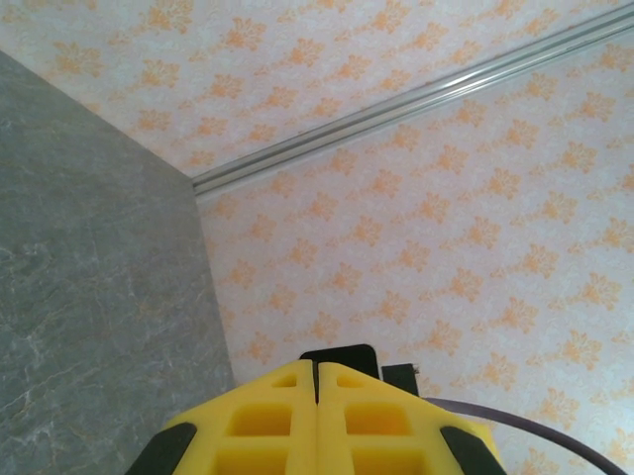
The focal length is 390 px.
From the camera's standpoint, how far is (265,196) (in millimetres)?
760

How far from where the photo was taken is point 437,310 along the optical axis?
644 mm

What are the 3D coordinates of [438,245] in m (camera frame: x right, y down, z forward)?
(0.216, 0.013, 0.666)

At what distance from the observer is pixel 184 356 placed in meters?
0.520

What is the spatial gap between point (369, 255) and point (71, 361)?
1.552 ft

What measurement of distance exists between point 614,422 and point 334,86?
25.82 inches

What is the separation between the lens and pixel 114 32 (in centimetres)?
43.1

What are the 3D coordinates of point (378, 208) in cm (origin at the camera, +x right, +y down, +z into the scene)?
(12.0, -5.4, 70.3)

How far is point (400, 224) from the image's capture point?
2.257ft

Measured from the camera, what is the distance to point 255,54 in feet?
1.719

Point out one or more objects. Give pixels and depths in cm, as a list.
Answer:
- table (89, 247): 41.8 cm

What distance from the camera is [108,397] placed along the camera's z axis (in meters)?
0.374

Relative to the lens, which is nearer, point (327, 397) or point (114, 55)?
point (327, 397)

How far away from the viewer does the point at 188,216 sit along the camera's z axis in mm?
677

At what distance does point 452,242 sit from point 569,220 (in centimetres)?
18.5

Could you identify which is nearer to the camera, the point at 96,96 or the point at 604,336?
the point at 96,96

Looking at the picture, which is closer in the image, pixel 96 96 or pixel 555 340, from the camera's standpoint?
pixel 96 96

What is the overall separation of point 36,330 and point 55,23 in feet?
1.025
